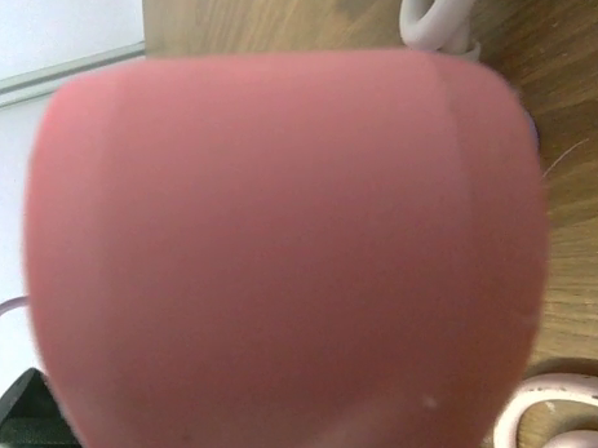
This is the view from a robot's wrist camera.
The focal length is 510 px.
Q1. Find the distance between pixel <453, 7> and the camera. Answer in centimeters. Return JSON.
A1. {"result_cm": 11.0}

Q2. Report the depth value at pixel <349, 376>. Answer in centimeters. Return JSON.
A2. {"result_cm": 4.7}

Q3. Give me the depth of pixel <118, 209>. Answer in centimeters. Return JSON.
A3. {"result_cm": 4.4}

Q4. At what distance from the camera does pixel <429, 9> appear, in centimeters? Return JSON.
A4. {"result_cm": 11.6}

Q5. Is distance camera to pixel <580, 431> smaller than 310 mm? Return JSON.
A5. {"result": true}

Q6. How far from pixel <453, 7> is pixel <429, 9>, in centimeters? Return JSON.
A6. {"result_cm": 0.7}

